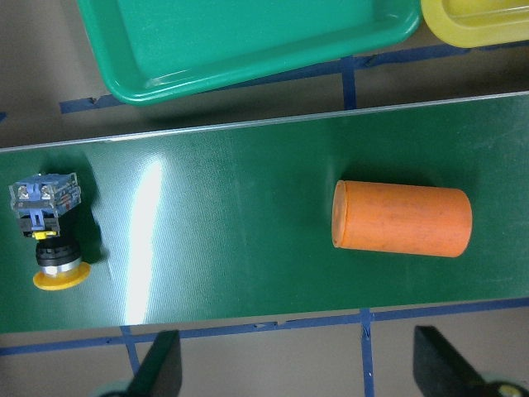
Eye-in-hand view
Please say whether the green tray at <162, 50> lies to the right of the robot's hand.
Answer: nope
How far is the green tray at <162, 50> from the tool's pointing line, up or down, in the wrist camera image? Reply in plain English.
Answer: 16.1 cm up in the wrist view.
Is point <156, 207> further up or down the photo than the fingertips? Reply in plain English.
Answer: Point <156, 207> is further up in the photo.
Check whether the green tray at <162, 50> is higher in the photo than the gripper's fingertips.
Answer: Yep.
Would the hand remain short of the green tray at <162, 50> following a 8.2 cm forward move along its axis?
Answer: yep
